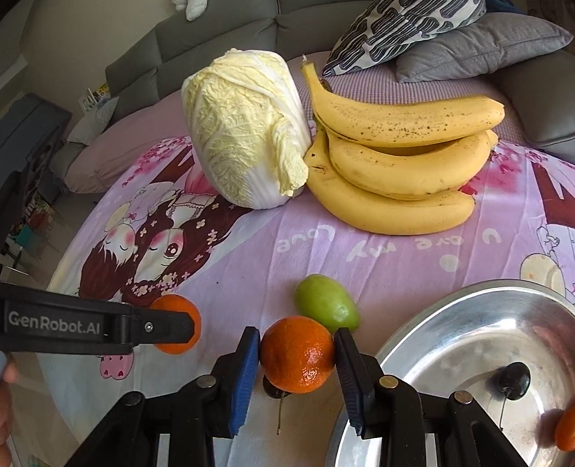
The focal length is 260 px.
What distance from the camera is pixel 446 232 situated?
20.6 cm

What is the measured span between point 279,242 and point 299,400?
14.5cm

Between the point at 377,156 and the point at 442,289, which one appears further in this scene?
the point at 377,156

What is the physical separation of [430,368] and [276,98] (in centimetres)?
22.4

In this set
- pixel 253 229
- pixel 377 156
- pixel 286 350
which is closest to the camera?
pixel 286 350

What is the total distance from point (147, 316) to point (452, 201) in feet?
0.813

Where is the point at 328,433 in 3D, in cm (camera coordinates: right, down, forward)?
(2.8, 13.6, 13.4)

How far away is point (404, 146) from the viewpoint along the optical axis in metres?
0.192

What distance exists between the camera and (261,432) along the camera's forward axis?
0.146 metres

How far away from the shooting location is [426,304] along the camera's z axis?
169 millimetres

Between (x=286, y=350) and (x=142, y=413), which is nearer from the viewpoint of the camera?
(x=142, y=413)

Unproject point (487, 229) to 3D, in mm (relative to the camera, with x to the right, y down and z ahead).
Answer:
(191, -11, 190)

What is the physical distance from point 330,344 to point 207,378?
5.5cm

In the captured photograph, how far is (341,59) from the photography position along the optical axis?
1.441ft

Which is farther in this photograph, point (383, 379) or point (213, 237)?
point (213, 237)

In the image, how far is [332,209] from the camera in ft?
0.763

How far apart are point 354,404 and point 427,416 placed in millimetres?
26

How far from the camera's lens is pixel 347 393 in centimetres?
7.9

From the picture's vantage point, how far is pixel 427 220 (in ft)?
0.662

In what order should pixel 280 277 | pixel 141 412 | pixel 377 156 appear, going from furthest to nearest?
pixel 280 277 → pixel 377 156 → pixel 141 412

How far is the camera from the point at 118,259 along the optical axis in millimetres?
328

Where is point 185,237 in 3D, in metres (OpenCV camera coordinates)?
(-0.127, 0.002, 0.299)

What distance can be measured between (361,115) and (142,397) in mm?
219
